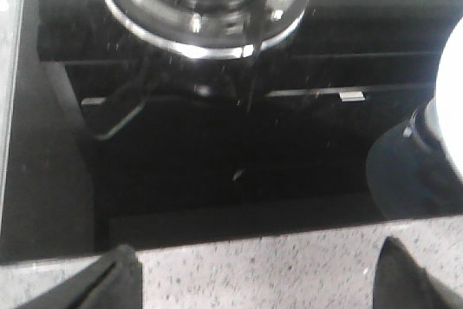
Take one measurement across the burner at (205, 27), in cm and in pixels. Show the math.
Physical span: about 13.8 cm
Endpoints: (126, 27), (296, 27)
Span in pixels = 296 - 126 = 170 px
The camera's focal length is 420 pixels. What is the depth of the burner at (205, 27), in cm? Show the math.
Depth = focal length * physical span / span in pixels = 420 * 13.8 / 170 = 34.1 cm
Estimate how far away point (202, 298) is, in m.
0.256
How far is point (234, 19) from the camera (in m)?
0.341
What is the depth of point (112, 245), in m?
0.261
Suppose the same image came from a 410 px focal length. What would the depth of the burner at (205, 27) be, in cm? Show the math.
Depth = focal length * physical span / span in pixels = 410 * 13.8 / 170 = 33.3 cm
